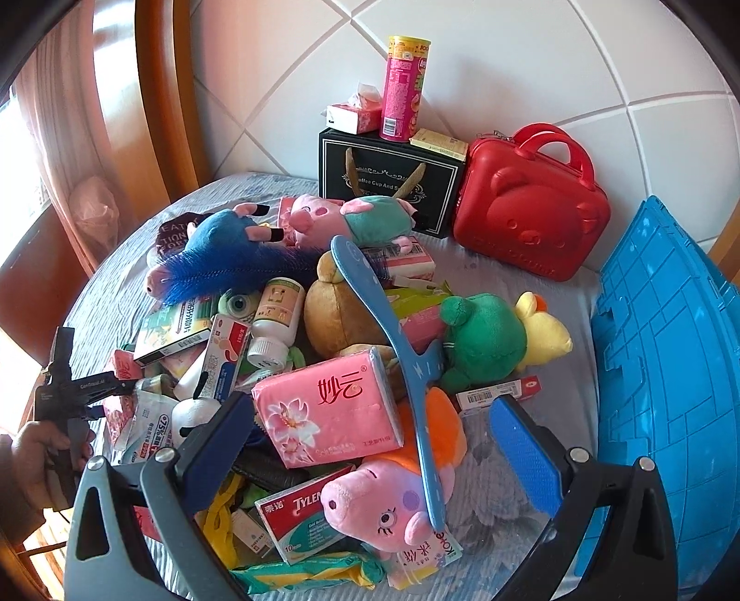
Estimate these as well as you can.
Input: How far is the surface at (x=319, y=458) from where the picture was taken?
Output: About 22.6 centimeters.
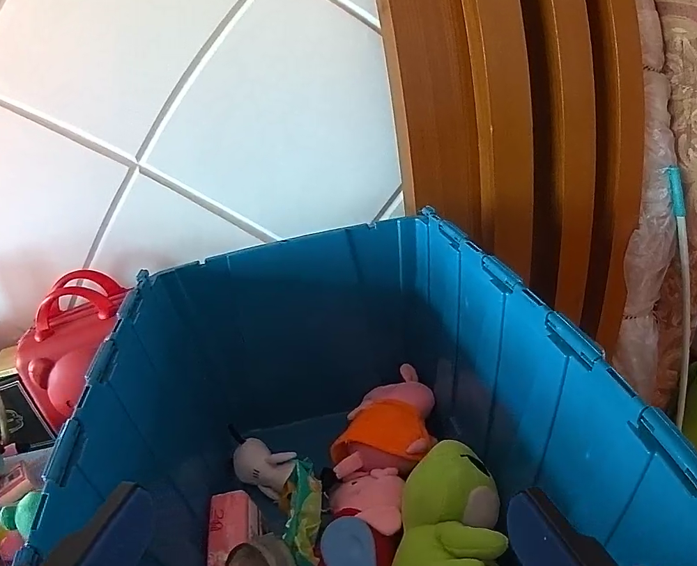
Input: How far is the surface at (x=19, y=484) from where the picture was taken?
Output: About 50.9 centimeters.
